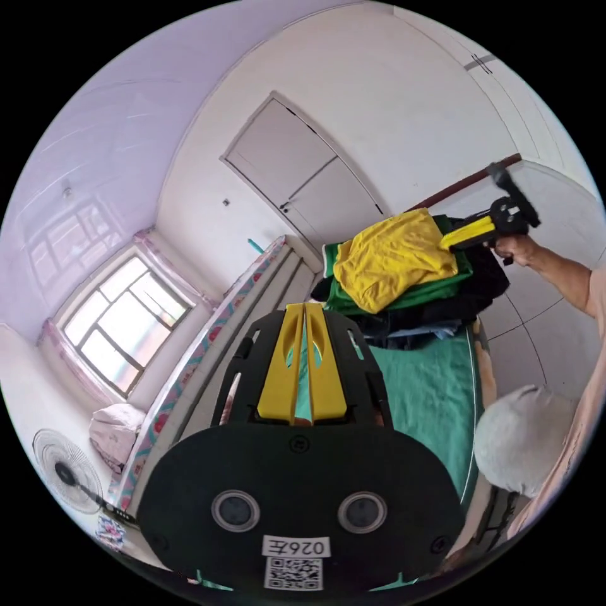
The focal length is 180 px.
[request] How far from the camera would you say the spot at pixel (334,384) is (cm)?
[reply] Approximately 7.3 centimetres
[request] How far does the camera sit from the spot at pixel (339,364) (cm)?
[reply] Approximately 8.2 centimetres
[request] How far into the scene is the spot at pixel (361,410), counting from the camera (cm)?
[reply] Approximately 6.2 centimetres
